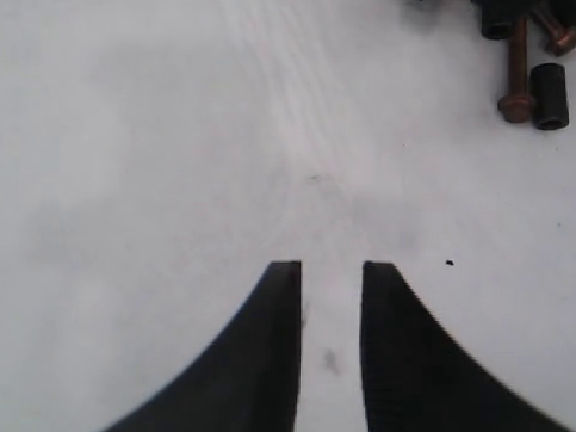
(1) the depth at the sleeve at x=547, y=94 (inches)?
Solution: 13
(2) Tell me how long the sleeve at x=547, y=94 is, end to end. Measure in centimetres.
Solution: 4
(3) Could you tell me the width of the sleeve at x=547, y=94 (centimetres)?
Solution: 2
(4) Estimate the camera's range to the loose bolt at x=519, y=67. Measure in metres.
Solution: 0.34
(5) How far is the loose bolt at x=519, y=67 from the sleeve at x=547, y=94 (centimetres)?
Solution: 2
